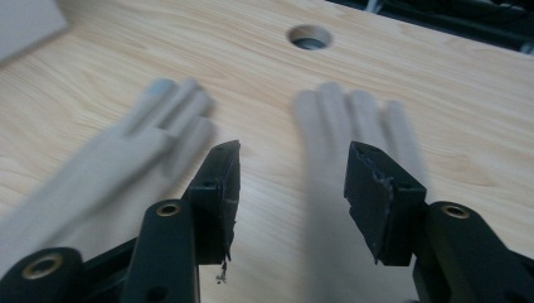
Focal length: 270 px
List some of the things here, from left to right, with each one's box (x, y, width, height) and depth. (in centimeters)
- gray glove: [0, 80, 213, 195], 17.1 cm
- gray glove: [295, 83, 131, 220], 15.7 cm

